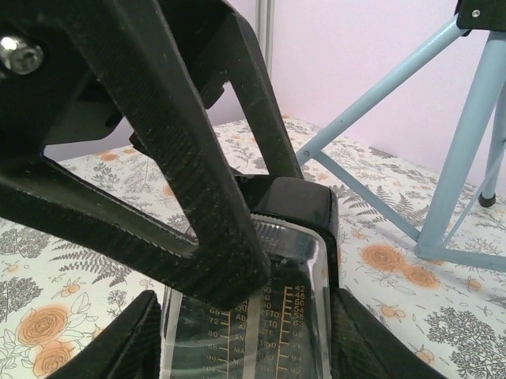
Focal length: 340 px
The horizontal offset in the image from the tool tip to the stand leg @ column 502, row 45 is 6.5 inches right.
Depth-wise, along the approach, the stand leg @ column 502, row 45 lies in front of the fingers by 6.9 inches.
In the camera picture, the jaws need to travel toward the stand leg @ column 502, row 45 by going up.
